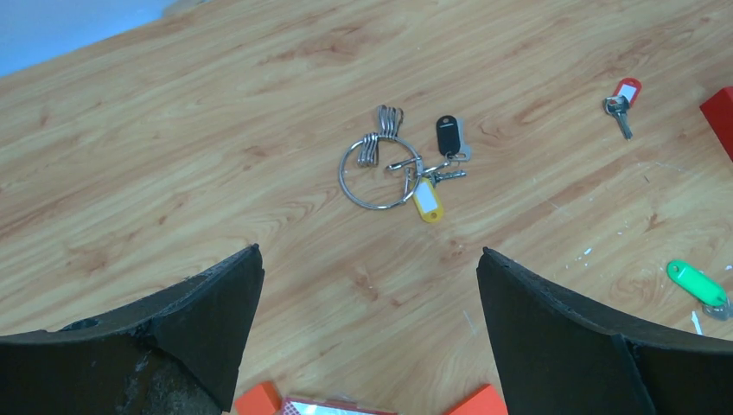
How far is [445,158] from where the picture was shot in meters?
0.385

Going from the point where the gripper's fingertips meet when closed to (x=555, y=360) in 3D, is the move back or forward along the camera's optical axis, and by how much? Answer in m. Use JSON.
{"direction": "back", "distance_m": 0.065}

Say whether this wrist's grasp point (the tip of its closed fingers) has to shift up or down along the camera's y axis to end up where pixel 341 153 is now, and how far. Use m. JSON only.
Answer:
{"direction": "up", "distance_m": 0.077}

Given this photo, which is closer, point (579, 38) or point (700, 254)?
point (700, 254)

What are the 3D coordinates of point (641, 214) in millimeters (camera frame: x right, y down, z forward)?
(260, 4, 359)

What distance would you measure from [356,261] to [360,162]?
10.0cm

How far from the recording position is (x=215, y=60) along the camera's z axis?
0.440 meters

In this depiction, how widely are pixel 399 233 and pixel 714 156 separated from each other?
336 millimetres

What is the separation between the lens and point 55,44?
0.452 metres

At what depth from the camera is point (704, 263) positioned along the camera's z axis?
0.340 meters

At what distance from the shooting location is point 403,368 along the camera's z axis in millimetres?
312

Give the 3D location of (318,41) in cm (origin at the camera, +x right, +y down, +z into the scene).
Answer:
(-6.6, -20.4, 44.8)

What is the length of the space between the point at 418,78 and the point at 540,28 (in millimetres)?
168

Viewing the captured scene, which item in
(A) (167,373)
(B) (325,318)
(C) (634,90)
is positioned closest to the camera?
(A) (167,373)

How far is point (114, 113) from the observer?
1.357 feet

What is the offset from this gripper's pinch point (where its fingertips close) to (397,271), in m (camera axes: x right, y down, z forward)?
(0.023, 0.038, 0.193)

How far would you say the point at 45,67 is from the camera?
442 millimetres

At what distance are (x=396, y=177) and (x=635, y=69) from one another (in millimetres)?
310

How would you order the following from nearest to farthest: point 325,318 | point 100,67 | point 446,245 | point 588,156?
point 325,318, point 446,245, point 588,156, point 100,67

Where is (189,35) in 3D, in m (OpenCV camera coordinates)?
(-0.226, -0.215, 0.455)

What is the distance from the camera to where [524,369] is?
102 millimetres

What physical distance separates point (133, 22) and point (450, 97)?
409 mm

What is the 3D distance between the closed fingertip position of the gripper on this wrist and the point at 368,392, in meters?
0.205

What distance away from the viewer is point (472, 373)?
310 millimetres

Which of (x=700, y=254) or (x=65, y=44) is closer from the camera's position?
(x=700, y=254)

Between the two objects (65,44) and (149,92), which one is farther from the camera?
(65,44)
